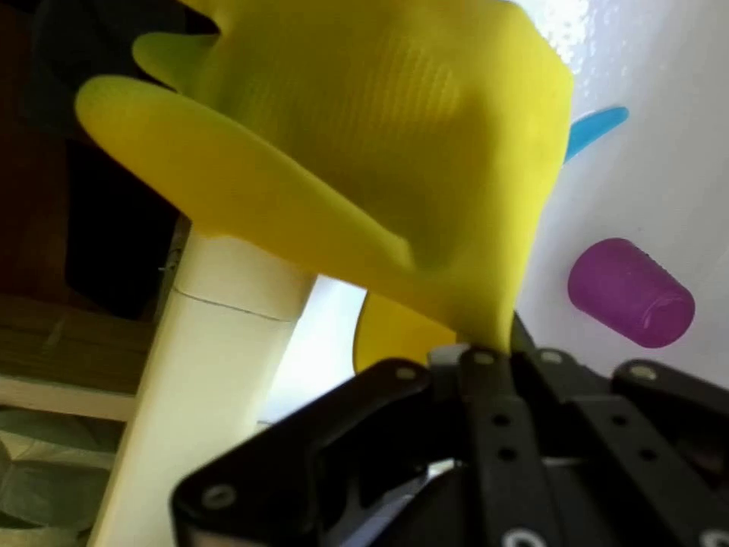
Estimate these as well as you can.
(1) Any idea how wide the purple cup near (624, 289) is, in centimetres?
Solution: 6.6
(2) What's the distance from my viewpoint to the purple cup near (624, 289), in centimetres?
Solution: 45.0
